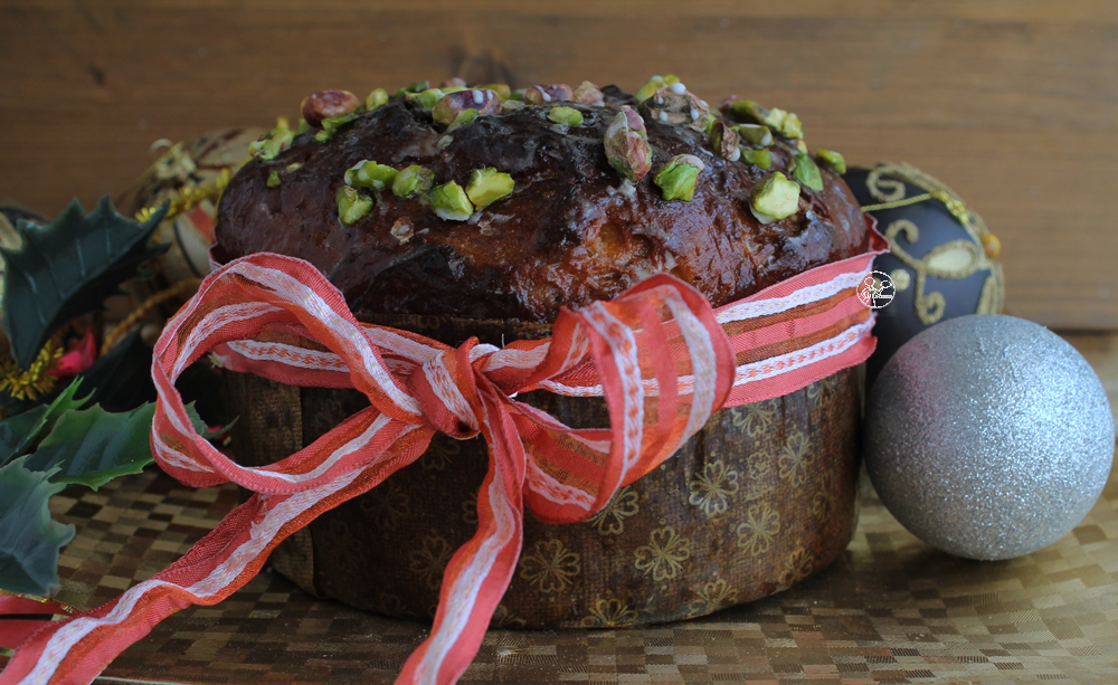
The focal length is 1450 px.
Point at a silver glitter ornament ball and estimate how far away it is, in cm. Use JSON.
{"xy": [987, 437], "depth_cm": 38.5}
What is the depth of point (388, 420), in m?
0.34
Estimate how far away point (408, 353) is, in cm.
34.9
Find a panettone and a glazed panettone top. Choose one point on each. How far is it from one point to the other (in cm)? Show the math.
Panettone: at (507, 274), depth ≈ 34.7 cm
Glazed panettone top: at (539, 198), depth ≈ 35.2 cm
Offset in the image plane ≈ 2.0 cm
Depth offset = 35.2 − 34.7 = 0.5 cm
Total distance = √(offset in the image plane² + depth offset²) = √(2.0² + 0.5²) = 2.1 cm
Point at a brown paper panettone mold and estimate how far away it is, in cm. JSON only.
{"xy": [603, 561], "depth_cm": 36.7}
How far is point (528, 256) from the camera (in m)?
0.35
